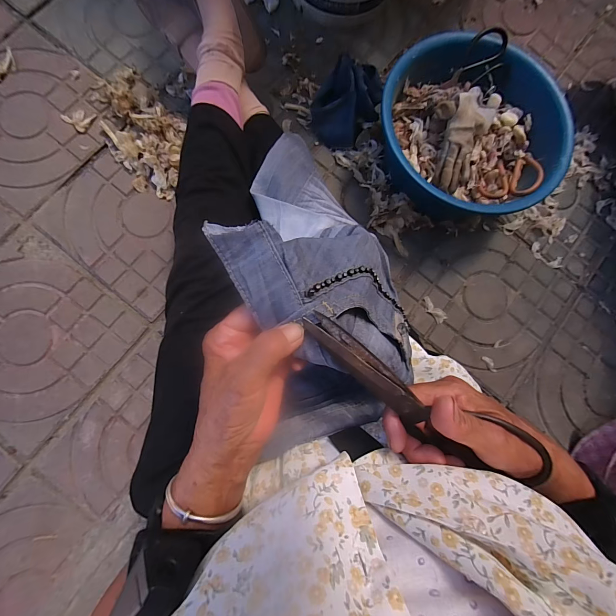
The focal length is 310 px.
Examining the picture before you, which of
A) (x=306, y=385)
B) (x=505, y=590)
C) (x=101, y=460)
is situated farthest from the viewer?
(x=101, y=460)

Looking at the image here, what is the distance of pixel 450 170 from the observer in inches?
20.84

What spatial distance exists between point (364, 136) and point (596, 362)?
0.633 meters

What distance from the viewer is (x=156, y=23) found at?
501 mm

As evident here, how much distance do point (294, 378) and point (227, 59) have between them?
0.496m

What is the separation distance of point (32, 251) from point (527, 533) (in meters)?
0.793

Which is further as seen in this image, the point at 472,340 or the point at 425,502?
the point at 472,340

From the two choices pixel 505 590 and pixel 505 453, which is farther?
pixel 505 453

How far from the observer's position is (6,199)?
23.26 inches

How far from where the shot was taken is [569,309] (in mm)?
621

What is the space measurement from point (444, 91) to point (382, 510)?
65.2 cm

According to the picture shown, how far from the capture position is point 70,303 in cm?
57.3

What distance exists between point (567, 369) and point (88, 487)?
905mm

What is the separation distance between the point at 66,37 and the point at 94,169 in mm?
289

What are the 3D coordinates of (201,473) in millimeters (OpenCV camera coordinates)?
(-72, 112, 210)

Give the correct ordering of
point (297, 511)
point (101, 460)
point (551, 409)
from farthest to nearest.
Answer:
point (551, 409) → point (101, 460) → point (297, 511)

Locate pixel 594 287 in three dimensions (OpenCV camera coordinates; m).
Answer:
(0.583, -0.041, 0.631)

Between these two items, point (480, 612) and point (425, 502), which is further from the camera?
point (425, 502)

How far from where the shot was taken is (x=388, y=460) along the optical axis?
0.786ft

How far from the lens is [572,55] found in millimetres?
708

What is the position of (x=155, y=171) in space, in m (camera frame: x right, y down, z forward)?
(-0.291, -0.261, 0.593)

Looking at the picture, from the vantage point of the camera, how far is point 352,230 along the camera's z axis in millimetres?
294

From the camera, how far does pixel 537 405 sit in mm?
596
